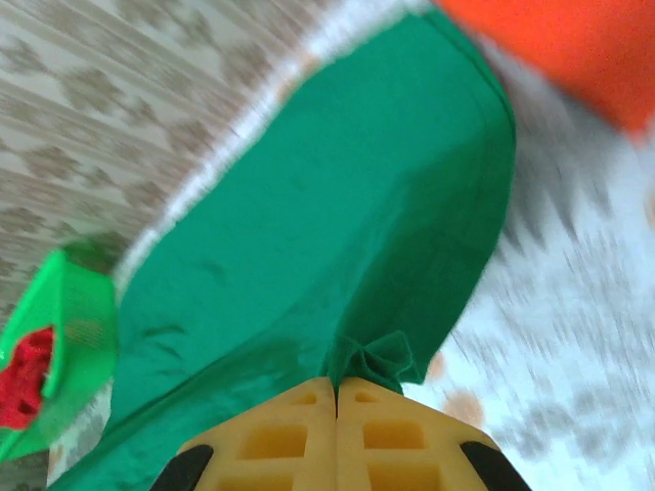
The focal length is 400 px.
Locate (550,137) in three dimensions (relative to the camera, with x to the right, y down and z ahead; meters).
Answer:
(0.146, -0.072, 0.264)

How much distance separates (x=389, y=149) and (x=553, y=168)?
13.0 centimetres

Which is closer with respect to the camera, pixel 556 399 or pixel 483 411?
pixel 556 399

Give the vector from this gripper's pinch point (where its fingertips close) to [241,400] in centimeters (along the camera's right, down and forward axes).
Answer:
(-8.7, 11.4, 28.9)

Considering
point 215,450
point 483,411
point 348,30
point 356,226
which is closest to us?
point 215,450

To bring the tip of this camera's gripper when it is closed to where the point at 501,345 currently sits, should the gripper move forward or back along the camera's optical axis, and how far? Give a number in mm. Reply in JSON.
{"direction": "forward", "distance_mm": 161}

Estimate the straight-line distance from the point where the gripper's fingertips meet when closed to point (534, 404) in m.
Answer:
0.194

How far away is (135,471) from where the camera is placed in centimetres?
44.9

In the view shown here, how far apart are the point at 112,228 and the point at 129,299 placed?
17.3 centimetres

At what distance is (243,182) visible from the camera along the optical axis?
1.538 ft

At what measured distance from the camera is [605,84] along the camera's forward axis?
0.210 meters

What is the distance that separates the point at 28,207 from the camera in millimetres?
616

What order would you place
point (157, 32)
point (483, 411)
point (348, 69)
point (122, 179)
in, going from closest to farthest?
point (483, 411)
point (348, 69)
point (157, 32)
point (122, 179)

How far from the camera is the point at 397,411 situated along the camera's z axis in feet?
0.240

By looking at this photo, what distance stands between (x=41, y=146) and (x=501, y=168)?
586 mm

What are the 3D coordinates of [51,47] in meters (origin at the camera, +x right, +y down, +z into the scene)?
(-0.316, -0.224, 0.448)

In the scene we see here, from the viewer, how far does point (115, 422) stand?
508mm

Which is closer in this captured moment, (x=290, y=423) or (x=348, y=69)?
(x=290, y=423)

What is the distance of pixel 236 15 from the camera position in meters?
0.475

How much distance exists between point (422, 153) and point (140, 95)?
0.402 meters

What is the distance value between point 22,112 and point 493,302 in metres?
0.586

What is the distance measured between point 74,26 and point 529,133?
481 millimetres

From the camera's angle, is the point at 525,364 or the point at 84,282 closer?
the point at 525,364

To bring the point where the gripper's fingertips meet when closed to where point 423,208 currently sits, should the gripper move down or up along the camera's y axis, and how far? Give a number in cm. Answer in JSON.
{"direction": "up", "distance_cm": 6.2}

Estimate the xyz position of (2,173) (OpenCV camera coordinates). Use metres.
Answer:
(-0.463, -0.101, 0.558)

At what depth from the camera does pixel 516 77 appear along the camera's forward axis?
0.289m

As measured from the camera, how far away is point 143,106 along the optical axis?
53.7 cm
